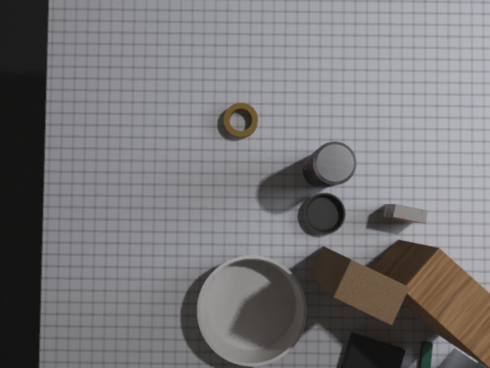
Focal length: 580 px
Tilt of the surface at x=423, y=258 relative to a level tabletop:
90°
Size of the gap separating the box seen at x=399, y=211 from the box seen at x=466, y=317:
3 cm
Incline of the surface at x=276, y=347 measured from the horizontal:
80°
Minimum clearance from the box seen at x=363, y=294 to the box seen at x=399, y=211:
7 cm
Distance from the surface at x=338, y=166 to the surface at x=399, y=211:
13 cm
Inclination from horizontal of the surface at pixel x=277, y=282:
0°
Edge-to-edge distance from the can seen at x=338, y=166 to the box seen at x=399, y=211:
8 cm
